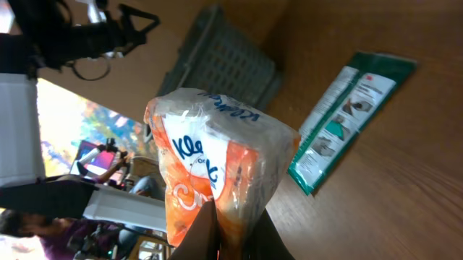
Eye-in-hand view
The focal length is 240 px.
The pale green plastic packet is at a depth of 457 mm.
End to end, the pale green plastic packet spans about 308 mm.
